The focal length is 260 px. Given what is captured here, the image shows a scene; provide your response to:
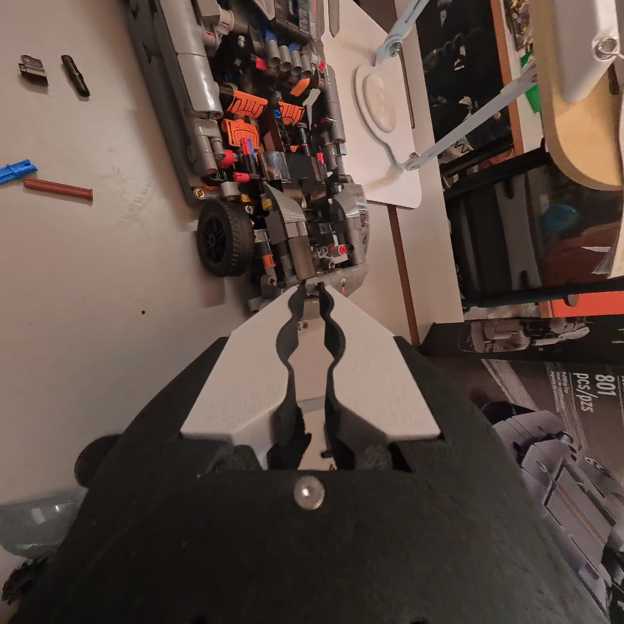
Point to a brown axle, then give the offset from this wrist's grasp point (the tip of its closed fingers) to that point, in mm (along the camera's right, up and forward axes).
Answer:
[57, 190], offset (-120, 42, -29)

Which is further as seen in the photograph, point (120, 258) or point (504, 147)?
point (504, 147)

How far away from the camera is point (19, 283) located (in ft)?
0.378

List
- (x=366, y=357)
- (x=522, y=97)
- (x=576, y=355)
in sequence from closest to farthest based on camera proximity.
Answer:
(x=366, y=357)
(x=576, y=355)
(x=522, y=97)

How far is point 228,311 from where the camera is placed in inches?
6.93

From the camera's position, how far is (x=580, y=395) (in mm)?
218

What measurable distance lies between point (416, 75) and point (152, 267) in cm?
48.9

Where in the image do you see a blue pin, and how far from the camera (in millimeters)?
[17,170], 114 millimeters

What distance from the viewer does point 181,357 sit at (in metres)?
0.155

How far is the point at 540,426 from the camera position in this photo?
0.240 meters

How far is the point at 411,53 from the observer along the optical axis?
0.394 m

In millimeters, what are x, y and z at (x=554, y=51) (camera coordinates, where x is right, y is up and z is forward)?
(158, 169, 170)

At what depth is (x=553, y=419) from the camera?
233mm

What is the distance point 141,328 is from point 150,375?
0.027 m

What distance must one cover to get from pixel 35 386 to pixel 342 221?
0.609 ft

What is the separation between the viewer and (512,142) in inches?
57.34

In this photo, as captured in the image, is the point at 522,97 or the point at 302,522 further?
the point at 522,97

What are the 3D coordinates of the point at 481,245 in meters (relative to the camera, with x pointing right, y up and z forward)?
(0.663, 0.259, 1.023)

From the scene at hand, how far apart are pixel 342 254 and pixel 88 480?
184 millimetres
